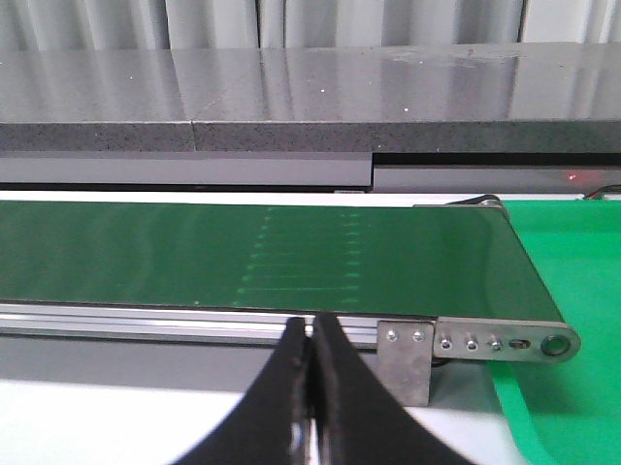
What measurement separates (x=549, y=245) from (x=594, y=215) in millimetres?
62

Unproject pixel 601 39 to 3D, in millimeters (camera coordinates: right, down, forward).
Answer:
(654, -406, 1071)

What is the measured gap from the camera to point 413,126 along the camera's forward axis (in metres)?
0.562

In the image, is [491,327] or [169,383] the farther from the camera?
[169,383]

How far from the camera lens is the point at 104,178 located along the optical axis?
64.9cm

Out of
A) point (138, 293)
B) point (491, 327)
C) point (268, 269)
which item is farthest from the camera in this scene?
point (268, 269)

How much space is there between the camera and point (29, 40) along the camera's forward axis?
1241mm

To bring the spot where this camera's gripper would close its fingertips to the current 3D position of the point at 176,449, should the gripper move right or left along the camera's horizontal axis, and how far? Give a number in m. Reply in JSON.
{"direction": "left", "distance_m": 0.083}

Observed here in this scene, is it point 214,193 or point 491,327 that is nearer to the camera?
point 491,327

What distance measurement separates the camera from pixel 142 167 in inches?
24.99

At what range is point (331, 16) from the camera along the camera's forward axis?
116.1 centimetres

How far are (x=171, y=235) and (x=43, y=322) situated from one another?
110mm

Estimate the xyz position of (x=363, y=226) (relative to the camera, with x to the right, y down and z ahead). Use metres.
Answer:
(0.046, 0.004, 0.393)

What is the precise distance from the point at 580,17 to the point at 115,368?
116.7 centimetres

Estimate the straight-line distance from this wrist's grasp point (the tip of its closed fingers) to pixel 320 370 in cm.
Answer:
2.9

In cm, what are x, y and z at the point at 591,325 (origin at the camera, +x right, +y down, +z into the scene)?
(22.1, 8.2, 37.6)

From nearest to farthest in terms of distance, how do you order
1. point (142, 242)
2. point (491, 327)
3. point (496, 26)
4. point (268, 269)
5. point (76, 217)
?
point (491, 327), point (268, 269), point (142, 242), point (76, 217), point (496, 26)

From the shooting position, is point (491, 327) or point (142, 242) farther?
point (142, 242)

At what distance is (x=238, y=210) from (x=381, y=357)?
0.190 m

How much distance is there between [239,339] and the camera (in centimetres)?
31.1

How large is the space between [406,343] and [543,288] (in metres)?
0.099

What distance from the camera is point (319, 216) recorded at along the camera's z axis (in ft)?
1.348

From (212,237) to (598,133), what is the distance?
1.479ft

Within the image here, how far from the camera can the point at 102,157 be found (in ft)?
2.076

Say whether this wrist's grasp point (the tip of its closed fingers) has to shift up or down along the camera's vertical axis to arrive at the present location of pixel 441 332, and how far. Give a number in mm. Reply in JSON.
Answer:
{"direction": "down", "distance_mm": 35}

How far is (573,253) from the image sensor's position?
46.8cm

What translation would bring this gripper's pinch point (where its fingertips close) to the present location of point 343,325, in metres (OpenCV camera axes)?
(0.019, 0.033, 0.180)
